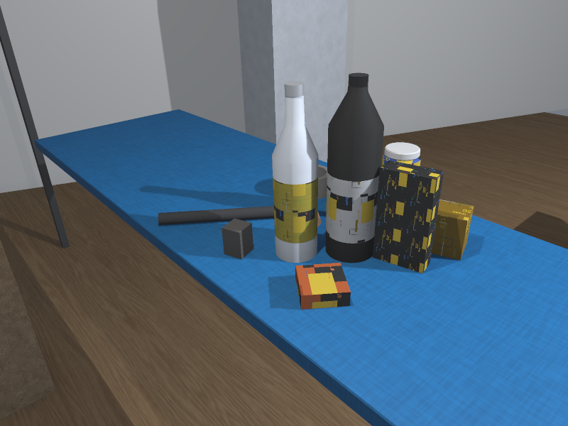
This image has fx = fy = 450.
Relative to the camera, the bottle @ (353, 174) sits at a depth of 70.6cm.
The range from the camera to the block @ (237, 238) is 78.3cm.
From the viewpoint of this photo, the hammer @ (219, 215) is 91.2cm away.
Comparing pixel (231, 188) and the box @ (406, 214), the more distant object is pixel (231, 188).
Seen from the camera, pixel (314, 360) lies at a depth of 58.7cm.
